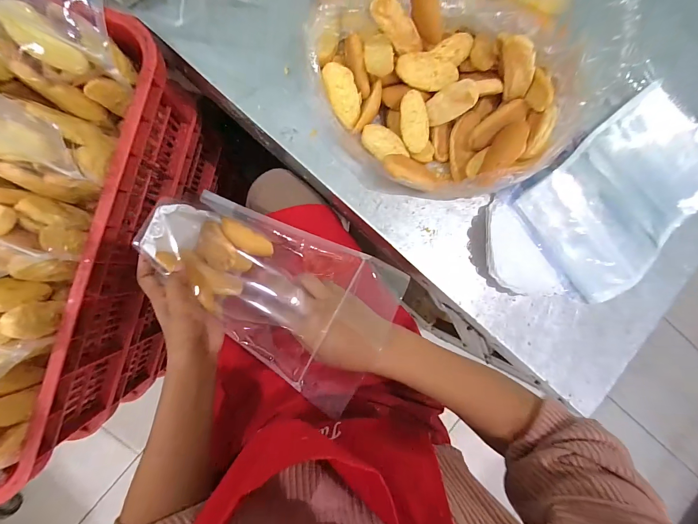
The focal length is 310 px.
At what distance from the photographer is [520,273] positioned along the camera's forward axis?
17.76 inches

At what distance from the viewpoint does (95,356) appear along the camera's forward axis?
0.45 meters

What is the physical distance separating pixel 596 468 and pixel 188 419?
1.297ft

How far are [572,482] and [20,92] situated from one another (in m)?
0.77

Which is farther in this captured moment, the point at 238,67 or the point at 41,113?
the point at 238,67

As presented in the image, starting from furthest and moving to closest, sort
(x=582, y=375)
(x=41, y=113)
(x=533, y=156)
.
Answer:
(x=582, y=375) → (x=533, y=156) → (x=41, y=113)

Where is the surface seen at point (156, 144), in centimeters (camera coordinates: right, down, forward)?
(-28.4, -17.4, 45.8)

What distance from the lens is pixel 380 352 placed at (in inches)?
12.80

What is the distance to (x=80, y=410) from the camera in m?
0.45

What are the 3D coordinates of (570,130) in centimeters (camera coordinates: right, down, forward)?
(28.8, -17.0, 40.2)

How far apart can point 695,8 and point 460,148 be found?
567mm

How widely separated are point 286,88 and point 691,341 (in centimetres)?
172.2

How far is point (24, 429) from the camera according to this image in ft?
1.17

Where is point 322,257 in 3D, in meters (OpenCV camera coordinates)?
(-0.031, -0.005, 0.374)

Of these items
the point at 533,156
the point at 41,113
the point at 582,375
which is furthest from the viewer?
the point at 582,375

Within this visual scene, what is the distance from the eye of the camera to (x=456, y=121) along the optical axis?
0.43 metres

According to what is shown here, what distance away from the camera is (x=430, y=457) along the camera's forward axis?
0.26m

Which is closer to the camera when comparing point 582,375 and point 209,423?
point 209,423

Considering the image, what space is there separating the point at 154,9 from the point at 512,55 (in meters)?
0.46

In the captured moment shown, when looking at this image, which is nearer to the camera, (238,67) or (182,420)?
(182,420)

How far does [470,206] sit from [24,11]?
22.33 inches

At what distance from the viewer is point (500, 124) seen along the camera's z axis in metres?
0.42

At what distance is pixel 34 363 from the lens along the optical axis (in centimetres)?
40.0
